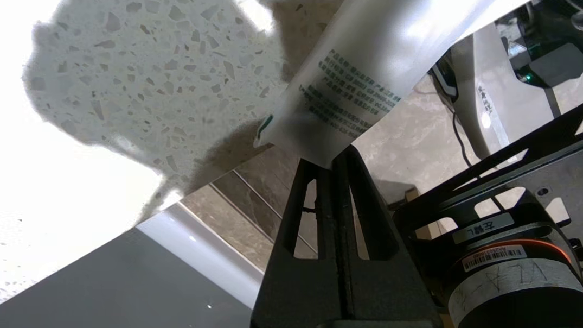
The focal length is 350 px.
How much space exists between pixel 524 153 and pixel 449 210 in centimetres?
6.1

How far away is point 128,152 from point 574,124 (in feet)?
0.841

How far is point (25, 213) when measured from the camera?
163 millimetres

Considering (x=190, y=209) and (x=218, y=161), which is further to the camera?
(x=190, y=209)

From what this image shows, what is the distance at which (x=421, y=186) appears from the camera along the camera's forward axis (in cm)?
133.7

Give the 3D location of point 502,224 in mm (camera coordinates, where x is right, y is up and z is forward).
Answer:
(142, -41, 232)

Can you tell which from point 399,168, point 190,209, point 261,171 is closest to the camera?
point 190,209

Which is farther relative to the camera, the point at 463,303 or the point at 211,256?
the point at 211,256

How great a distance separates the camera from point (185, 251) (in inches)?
22.00

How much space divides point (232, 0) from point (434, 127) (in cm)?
117.6

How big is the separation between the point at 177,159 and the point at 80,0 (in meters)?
0.060

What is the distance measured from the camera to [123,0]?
0.103 meters

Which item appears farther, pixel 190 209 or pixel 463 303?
pixel 190 209

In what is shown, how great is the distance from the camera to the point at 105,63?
0.378 feet

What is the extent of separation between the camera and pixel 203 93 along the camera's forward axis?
0.120m

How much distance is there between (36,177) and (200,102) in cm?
8.4

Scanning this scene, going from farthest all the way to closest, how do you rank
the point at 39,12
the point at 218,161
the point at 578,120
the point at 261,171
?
1. the point at 261,171
2. the point at 578,120
3. the point at 218,161
4. the point at 39,12

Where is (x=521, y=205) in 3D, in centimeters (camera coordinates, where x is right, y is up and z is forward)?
(15.6, -2.8, 23.2)

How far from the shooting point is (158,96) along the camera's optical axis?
0.122 m

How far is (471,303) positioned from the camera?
0.728ft

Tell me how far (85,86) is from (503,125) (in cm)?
91.8

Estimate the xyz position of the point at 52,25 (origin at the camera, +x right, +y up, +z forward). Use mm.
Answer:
(-73, 42, 109)

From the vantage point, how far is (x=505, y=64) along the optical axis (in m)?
0.734
